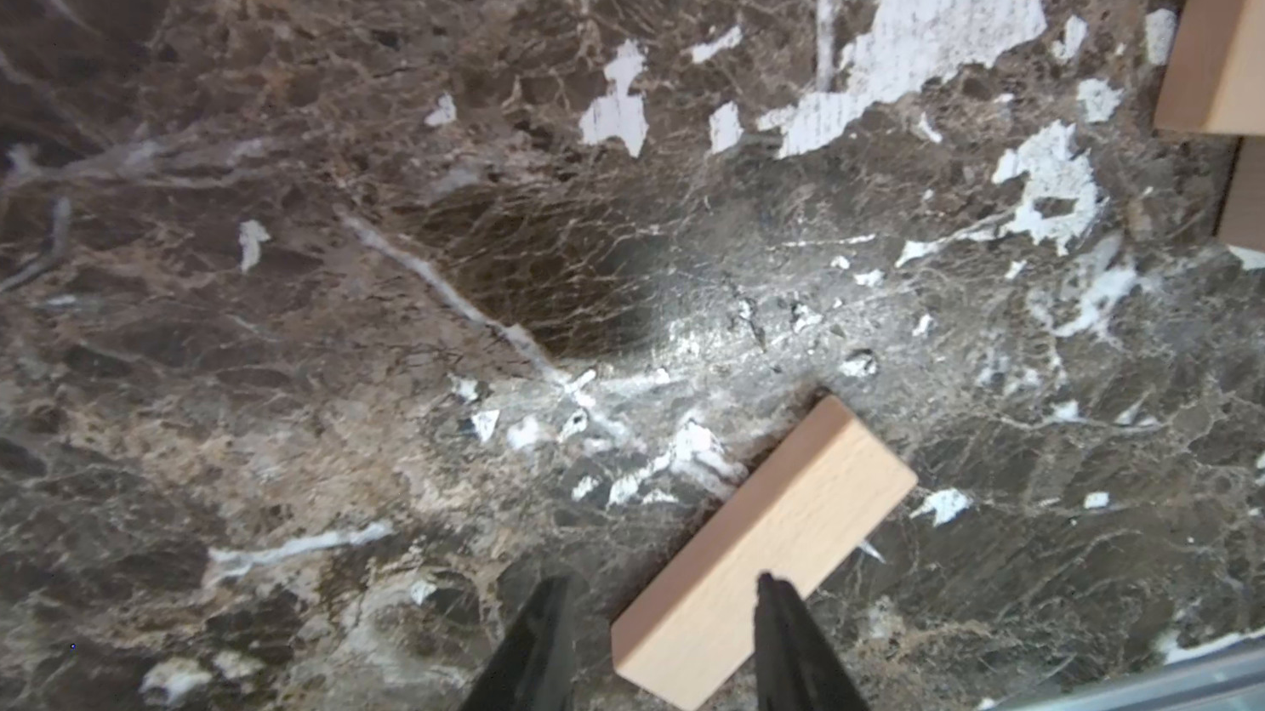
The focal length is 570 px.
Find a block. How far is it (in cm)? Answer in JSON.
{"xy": [829, 482], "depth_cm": 14.4}
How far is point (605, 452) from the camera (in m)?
0.147
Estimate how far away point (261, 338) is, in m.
0.124
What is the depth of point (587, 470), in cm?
14.8
